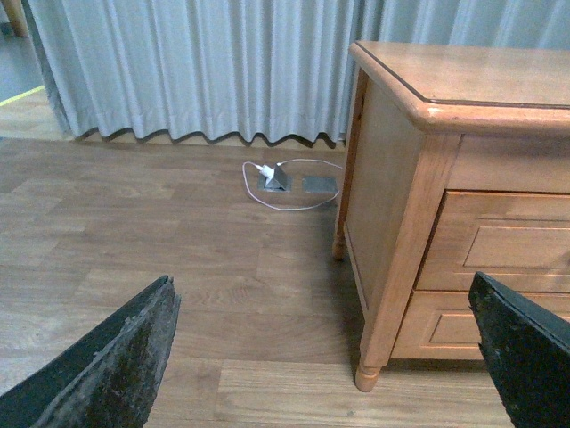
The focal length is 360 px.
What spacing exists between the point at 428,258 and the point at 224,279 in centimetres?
54.8

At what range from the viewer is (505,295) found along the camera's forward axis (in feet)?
0.282

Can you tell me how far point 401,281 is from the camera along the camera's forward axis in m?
0.458

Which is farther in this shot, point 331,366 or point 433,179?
point 331,366

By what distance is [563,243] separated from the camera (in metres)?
0.426

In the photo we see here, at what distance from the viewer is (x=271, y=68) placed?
1.350m

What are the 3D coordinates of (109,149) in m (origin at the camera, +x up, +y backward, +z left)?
(0.284, -1.434, 0.713)

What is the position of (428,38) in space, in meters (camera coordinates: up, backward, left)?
(0.624, -1.219, -0.499)

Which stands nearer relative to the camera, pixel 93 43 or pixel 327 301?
pixel 327 301

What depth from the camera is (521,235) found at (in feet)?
1.376

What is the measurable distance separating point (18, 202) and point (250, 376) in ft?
3.107

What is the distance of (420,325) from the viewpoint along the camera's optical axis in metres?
0.513

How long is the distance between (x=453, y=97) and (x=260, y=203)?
2.801ft

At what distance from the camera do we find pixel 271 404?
608mm

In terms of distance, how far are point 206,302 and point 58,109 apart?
1.148 metres

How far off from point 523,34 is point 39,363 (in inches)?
64.94

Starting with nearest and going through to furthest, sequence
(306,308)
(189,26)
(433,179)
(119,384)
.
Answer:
(119,384) < (433,179) < (306,308) < (189,26)

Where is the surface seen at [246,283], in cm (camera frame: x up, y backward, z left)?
(-15.4, -86.2, 9.3)

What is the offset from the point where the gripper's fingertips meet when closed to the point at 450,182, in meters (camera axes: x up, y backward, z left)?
(0.058, -0.275, -0.166)

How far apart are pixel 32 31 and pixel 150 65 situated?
1.331 ft

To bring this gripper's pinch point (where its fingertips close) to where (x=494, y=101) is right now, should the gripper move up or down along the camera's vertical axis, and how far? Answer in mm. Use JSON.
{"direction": "up", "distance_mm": 128}

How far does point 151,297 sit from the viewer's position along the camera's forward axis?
8.6 cm

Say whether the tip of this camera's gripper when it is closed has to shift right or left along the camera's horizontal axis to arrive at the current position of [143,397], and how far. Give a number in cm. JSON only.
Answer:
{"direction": "left", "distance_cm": 4.3}

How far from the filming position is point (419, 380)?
25.68 inches

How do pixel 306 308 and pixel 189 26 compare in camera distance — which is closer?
pixel 306 308

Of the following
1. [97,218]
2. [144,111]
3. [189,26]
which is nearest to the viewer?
[97,218]

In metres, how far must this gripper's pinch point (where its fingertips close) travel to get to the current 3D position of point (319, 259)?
0.846
